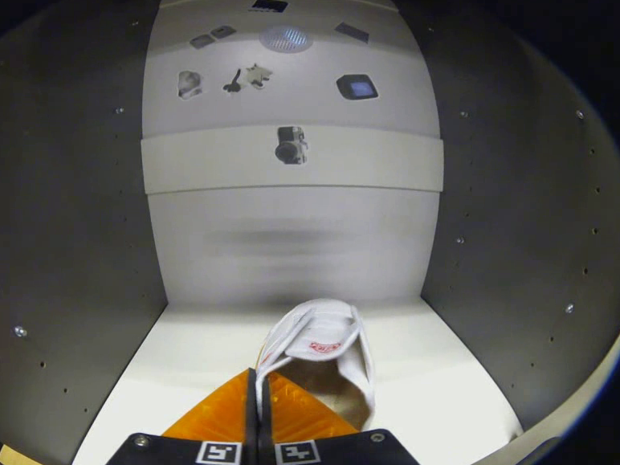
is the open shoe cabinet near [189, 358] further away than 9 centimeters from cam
Yes.

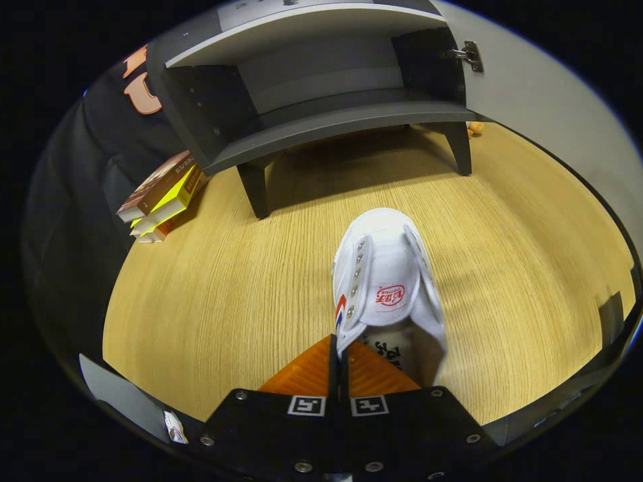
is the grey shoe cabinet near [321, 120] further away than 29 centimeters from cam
No.

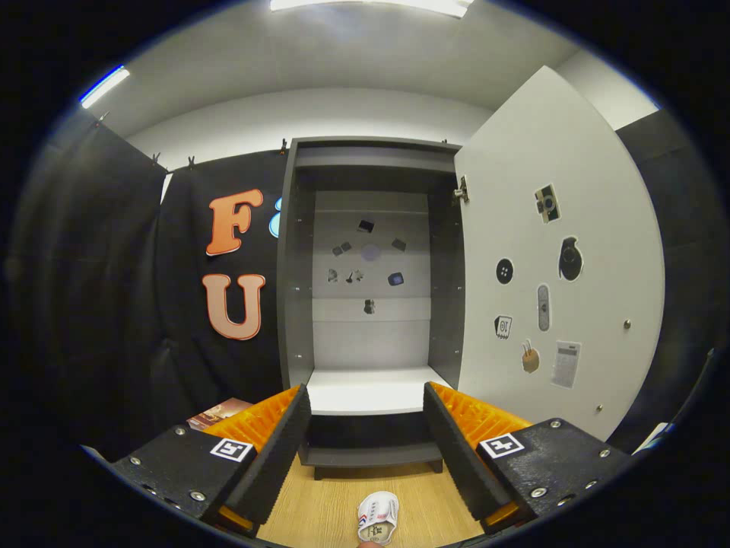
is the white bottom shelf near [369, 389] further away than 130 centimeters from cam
No.

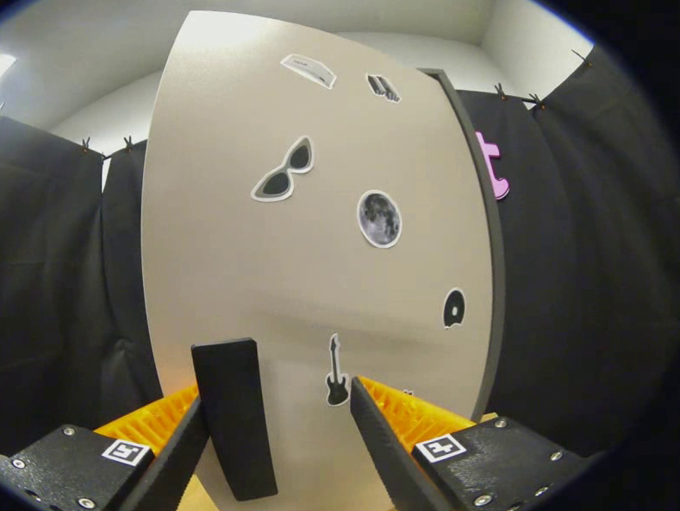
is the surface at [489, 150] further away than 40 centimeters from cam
Yes.

